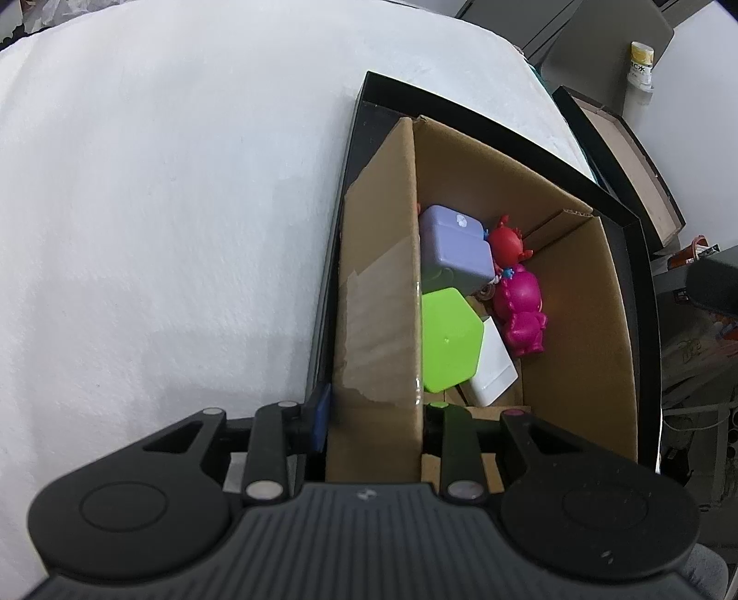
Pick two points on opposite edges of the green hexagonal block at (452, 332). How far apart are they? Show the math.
True size: about 4.7 cm
Edge pixels: (452, 288), (453, 386)
Size in the image = sqrt((453 - 452)^2 + (386 - 288)^2) = 98 px
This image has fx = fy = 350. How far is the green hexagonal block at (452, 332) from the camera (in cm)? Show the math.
Distance = focal length * true size / size in the image = 350 * 4.7 / 98 = 16.8 cm
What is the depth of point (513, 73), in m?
0.40
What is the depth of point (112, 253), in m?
0.17
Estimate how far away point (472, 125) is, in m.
0.30
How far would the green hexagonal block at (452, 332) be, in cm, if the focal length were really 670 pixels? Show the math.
Distance = focal length * true size / size in the image = 670 * 4.7 / 98 = 32.1 cm
